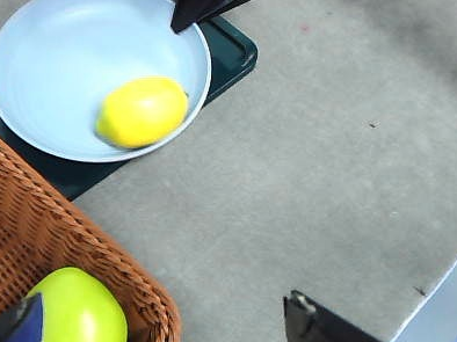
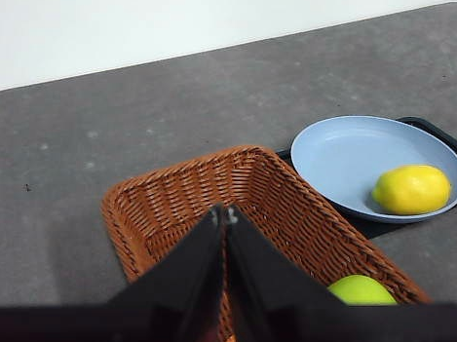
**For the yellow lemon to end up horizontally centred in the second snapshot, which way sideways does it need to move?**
Left

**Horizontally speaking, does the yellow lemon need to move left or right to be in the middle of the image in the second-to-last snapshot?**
Right

